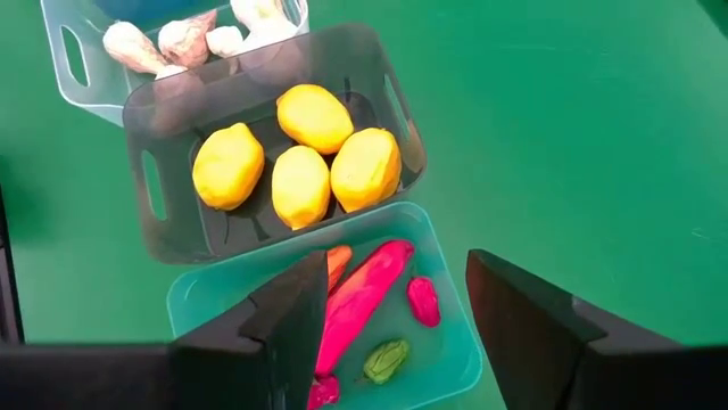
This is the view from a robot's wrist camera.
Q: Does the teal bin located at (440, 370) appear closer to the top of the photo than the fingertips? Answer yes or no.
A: no
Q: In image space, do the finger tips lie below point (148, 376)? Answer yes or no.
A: no
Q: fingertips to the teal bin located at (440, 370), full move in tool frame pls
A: 5.0 cm to the right; 16.6 cm down; 13.0 cm forward
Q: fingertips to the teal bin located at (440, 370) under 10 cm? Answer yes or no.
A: no
